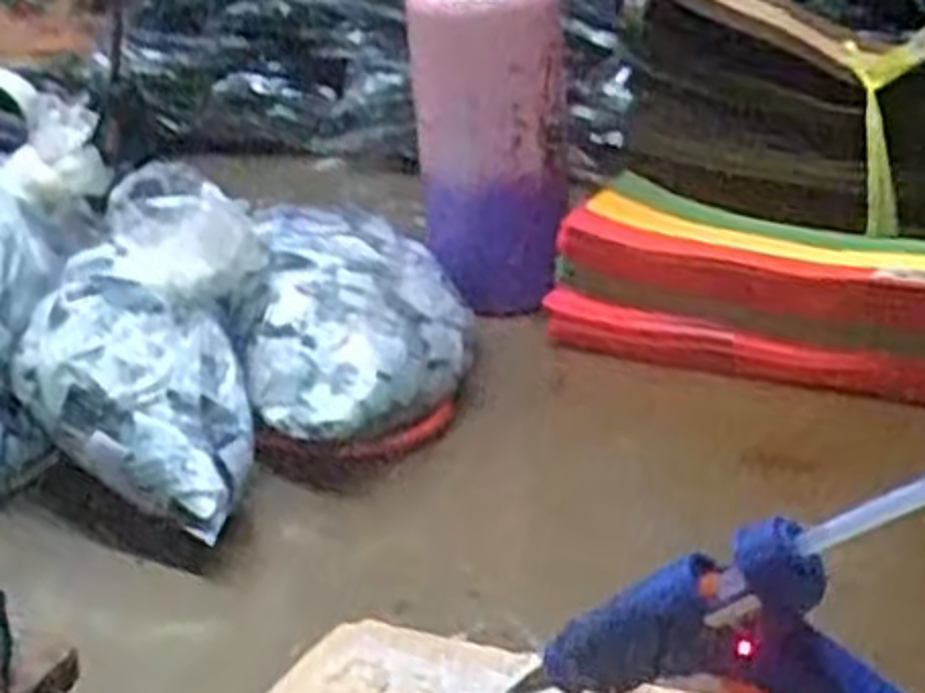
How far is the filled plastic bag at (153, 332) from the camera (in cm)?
63.8
